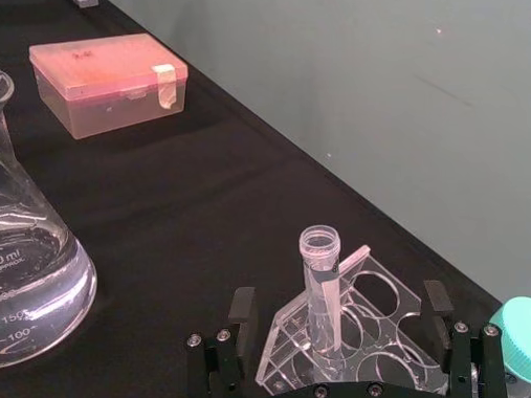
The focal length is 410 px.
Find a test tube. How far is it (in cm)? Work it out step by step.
Position in the image: (318, 241)
Endpoints: (307, 292), (338, 292)
Span in the image = 338 − 307 = 31 px
True span ≈ 1.5 cm
Distance from the camera = focal length × true span ÷ span in the image = 410 × 1.5 ÷ 31 = 19.8 cm
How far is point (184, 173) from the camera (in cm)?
37.9
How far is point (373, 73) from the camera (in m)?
0.762
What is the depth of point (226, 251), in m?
0.325
